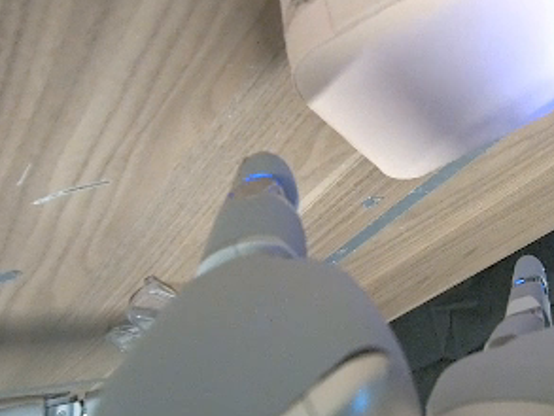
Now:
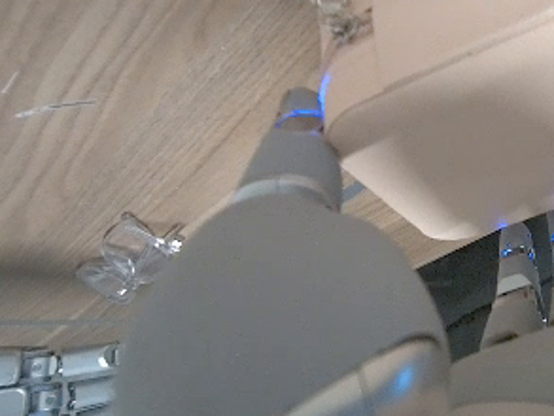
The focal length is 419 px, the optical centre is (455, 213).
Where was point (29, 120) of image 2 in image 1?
[46, 205]
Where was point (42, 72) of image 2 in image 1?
[55, 161]
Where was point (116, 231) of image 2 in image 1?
[140, 295]
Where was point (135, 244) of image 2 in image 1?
[158, 305]
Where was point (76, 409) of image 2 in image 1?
out of view
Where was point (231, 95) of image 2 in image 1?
[243, 158]
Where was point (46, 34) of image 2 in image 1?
[55, 126]
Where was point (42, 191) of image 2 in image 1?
[66, 267]
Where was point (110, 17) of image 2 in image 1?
[116, 102]
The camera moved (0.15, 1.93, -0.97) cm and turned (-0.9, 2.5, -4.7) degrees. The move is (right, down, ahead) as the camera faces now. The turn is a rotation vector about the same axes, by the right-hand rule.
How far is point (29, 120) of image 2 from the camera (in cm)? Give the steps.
In image 1: (46, 205)
Lens distortion: small, but non-square pixels can throw off triangulation
Estimated depth ≈ 21.4 cm
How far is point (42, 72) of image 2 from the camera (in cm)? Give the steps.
In image 1: (55, 161)
Lens distortion: small, but non-square pixels can throw off triangulation
Estimated depth ≈ 19.3 cm
